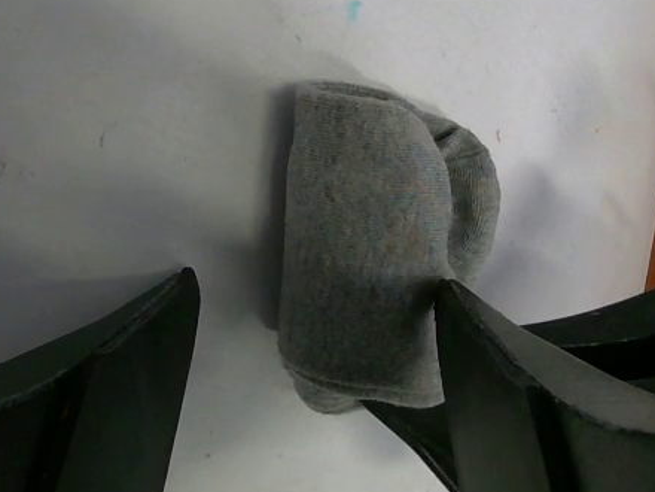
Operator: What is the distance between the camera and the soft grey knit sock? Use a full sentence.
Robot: Along the camera's viewing axis, the soft grey knit sock is 149 millimeters out.
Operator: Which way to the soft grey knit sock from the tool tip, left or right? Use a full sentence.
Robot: To center on the soft grey knit sock, the arm must translate right.
